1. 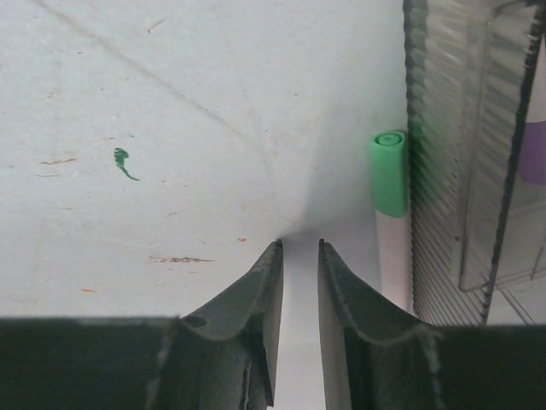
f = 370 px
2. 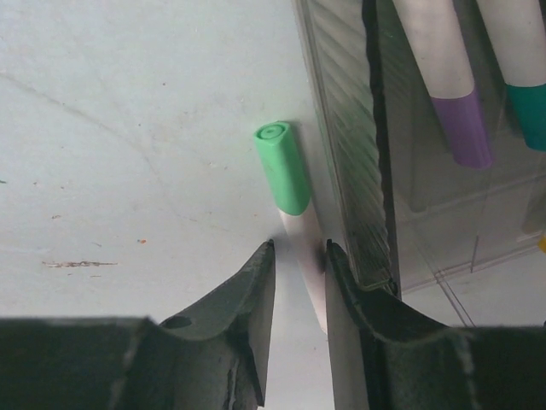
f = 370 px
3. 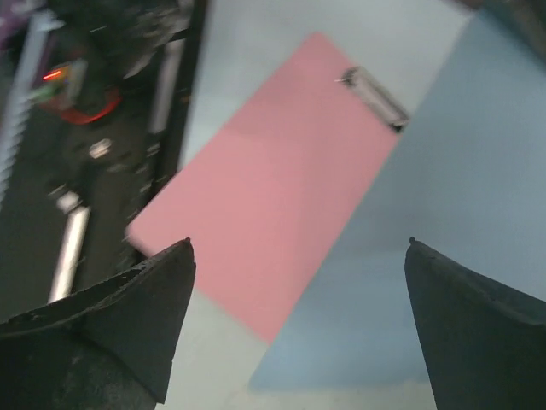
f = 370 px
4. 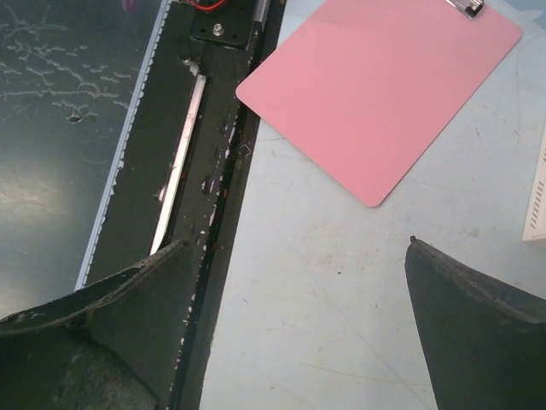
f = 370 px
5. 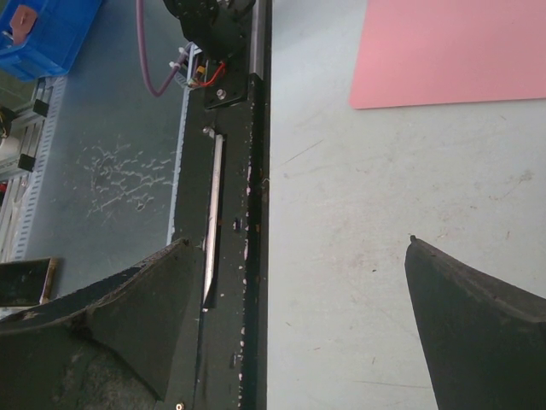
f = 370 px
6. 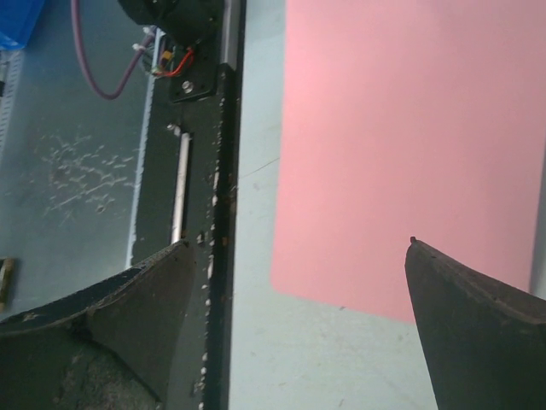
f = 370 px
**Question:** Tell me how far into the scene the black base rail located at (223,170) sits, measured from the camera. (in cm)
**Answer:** 43.3 cm

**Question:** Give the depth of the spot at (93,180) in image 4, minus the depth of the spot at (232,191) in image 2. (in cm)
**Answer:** 30.3 cm

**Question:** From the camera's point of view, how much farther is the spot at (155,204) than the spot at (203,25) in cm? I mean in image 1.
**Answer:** 3.2 cm

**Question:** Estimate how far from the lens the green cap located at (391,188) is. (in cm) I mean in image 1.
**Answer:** 12.8 cm

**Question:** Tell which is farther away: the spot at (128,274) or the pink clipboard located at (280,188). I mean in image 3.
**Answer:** the pink clipboard located at (280,188)

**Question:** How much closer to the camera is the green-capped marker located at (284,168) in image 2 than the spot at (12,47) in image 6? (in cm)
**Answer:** 59.4 cm

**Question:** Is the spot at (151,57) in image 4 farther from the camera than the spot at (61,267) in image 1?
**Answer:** yes

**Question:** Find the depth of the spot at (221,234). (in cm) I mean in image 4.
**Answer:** 42.1 cm

